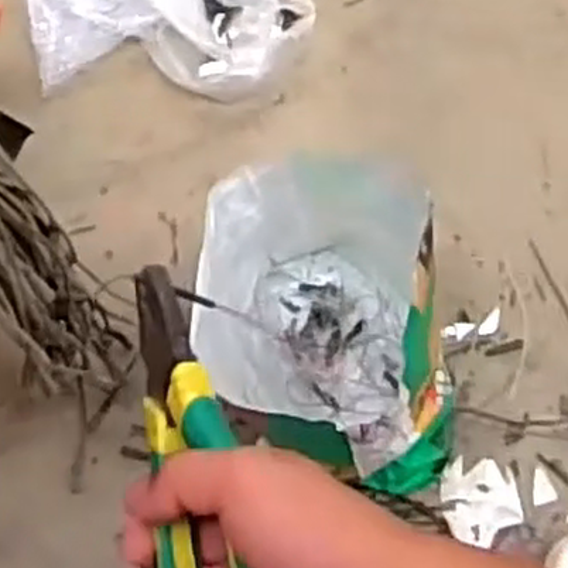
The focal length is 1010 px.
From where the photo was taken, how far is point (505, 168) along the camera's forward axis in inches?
43.08

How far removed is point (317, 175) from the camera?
868mm

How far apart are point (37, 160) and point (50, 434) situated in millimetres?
312

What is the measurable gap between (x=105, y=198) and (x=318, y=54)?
299mm

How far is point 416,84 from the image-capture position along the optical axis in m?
1.14

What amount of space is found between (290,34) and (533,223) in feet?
1.18

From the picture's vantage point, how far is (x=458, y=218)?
42.35 inches

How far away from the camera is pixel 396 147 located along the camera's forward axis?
111.4cm

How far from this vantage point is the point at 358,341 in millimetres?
1007

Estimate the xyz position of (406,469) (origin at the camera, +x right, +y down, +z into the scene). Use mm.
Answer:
(110, 165, 943)

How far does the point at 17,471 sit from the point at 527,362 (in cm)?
49.7

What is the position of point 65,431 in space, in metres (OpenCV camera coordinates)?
(-0.206, 0.137, 0.984)

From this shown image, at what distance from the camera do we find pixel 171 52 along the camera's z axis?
117.5cm

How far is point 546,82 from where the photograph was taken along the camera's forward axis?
1.12 meters

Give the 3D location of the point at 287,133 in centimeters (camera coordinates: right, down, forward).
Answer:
(0.4, -17.2, 114.1)

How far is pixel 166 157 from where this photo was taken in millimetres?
1135
